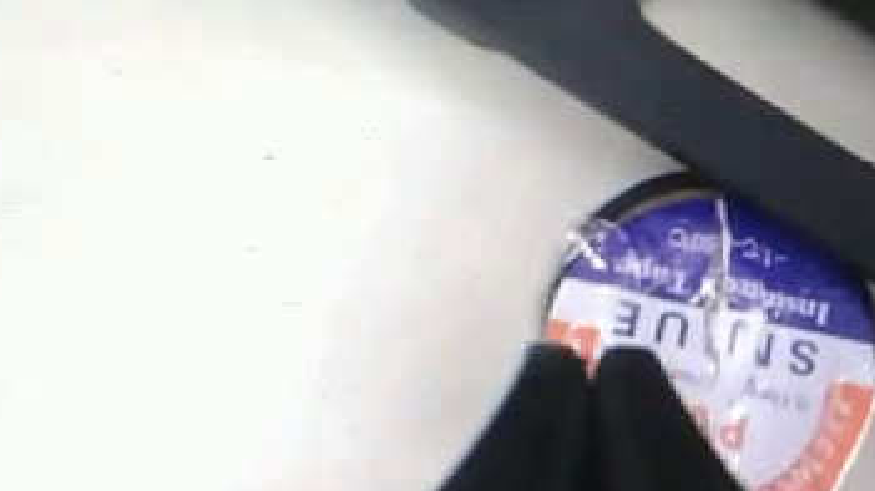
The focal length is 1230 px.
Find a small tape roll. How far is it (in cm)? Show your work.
Location: (734, 332)
Edges: (588, 222), (864, 435)
Size in the image = √((864 − 588)² + (435 − 222)²) = 349 px
Actual size ≈ 5.3 cm
Depth = focal length × actual size / size in the image = 1230 × 5.3 / 349 = 18.7 cm
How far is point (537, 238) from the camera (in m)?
0.198
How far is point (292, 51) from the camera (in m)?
0.198
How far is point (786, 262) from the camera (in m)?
0.188
